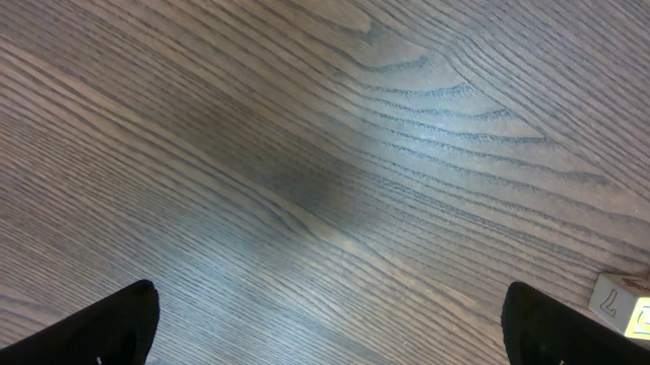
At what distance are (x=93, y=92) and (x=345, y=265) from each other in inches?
7.81

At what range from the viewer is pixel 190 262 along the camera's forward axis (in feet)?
0.759

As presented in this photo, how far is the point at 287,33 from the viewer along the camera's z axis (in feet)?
0.650

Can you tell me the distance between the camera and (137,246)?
22.9cm

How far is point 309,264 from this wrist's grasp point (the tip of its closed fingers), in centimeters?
13.9

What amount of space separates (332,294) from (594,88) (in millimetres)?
218

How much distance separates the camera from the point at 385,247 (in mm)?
229

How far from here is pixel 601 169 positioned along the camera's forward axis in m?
0.217

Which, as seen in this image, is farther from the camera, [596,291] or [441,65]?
[596,291]

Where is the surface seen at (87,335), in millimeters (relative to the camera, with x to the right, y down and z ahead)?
(-47, 30, 64)

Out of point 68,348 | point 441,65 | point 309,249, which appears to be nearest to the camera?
point 68,348

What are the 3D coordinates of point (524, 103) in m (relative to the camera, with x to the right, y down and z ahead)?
(0.126, -0.050, 0.207)

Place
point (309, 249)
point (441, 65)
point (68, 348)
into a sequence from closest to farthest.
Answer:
point (68, 348), point (441, 65), point (309, 249)

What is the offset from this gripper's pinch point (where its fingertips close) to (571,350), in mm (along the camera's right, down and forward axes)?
(49, -1, -31)

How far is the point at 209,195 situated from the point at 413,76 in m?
0.152

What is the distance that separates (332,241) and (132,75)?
0.166 metres

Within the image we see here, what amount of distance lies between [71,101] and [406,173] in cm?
21.9

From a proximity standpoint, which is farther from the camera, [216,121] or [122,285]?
[122,285]

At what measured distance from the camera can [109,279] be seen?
0.234 m

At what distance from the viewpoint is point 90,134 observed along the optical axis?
211 mm

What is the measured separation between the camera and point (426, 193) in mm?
221

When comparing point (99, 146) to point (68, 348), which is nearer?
point (68, 348)

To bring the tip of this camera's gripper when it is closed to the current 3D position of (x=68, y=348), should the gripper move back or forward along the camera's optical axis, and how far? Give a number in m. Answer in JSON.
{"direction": "back", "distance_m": 0.033}

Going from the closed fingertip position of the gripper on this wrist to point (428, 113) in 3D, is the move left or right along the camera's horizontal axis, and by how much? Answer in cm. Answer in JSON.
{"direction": "right", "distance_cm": 6.5}

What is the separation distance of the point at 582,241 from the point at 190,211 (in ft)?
0.894

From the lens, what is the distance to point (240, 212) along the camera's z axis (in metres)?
0.223

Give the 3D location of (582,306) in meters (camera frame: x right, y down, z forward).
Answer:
(0.189, 0.091, 0.240)
